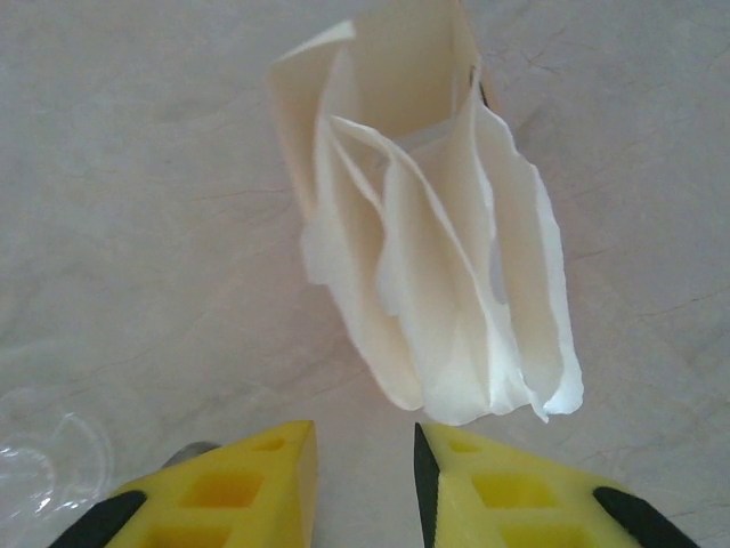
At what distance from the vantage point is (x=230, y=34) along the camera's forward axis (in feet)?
0.766

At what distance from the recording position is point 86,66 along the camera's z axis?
248 mm

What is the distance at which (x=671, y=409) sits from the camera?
19.3cm

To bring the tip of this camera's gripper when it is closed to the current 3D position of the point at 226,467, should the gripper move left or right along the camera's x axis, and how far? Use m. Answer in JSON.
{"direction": "left", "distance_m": 0.023}

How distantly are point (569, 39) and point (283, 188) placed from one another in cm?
15.2

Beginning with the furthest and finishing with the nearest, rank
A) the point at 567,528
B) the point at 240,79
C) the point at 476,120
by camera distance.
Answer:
the point at 240,79
the point at 476,120
the point at 567,528

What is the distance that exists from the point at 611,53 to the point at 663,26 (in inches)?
0.92

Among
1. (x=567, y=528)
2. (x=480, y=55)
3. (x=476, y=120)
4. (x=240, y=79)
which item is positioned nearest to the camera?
(x=567, y=528)

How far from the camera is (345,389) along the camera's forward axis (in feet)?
0.715

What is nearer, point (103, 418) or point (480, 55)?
point (480, 55)

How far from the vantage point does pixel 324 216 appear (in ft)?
0.373

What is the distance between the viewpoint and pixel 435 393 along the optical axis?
13.9 cm

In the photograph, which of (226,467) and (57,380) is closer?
(226,467)

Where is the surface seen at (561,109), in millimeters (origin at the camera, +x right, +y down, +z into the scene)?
(93, -77, 205)

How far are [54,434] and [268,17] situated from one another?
0.828 ft

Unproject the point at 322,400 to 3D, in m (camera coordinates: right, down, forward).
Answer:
(-0.018, 0.061, 0.220)

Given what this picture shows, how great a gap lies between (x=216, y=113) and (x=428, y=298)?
171 millimetres

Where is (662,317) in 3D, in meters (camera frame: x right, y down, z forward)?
(0.133, 0.019, 0.195)

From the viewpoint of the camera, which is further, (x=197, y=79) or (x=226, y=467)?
(x=197, y=79)

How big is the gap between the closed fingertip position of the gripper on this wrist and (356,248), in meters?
0.051

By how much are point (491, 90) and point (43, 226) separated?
0.819 ft

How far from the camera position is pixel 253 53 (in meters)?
0.231

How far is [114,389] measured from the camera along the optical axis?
23.9 cm

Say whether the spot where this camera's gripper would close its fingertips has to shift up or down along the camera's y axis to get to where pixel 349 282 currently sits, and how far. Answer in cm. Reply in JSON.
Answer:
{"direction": "up", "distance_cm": 3.3}

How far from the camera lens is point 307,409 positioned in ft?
0.724

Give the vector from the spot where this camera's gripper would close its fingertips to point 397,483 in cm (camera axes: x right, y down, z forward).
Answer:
(1.7, 6.4, 12.0)

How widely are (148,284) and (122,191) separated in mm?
53
